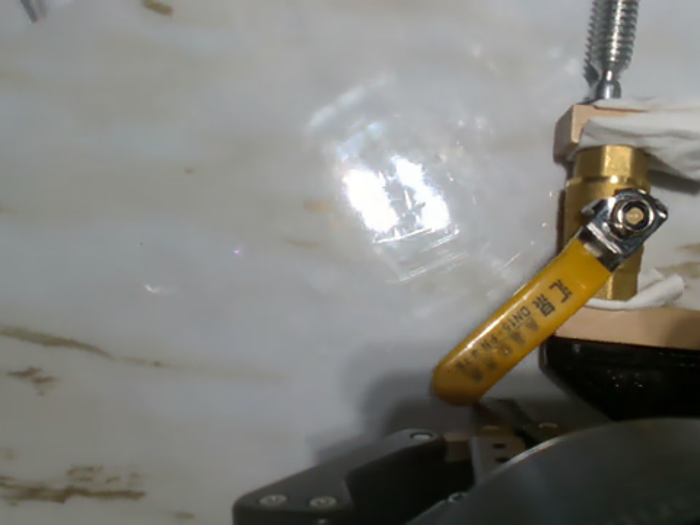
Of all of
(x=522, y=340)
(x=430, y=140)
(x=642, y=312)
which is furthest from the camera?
(x=430, y=140)

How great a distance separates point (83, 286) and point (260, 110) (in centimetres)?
10.4

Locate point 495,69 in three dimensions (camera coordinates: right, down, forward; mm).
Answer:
(60, -80, 270)

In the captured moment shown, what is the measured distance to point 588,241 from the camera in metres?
0.226

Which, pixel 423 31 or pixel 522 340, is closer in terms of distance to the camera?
pixel 522 340

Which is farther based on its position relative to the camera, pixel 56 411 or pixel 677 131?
pixel 56 411

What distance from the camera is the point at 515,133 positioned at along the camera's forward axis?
26.9 centimetres

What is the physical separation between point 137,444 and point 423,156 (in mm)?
168

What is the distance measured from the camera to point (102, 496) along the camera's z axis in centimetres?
27.9

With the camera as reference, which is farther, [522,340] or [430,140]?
[430,140]

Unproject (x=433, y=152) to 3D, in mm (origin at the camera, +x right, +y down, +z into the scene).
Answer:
(35, -46, 271)

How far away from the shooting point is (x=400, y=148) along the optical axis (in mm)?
273

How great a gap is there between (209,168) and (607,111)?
160mm

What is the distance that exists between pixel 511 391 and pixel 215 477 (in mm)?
126

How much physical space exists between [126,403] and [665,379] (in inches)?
8.48

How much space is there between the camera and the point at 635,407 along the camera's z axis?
24.7 cm

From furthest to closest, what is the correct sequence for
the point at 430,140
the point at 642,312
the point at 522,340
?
the point at 430,140 → the point at 642,312 → the point at 522,340

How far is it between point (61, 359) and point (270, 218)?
105 mm

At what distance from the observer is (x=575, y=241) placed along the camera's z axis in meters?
0.230

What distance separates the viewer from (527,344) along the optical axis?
21.5 centimetres

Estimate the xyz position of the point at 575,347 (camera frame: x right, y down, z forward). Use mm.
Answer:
(85, 32, 246)

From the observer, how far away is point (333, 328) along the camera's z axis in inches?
10.73

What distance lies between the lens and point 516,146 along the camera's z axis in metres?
0.268
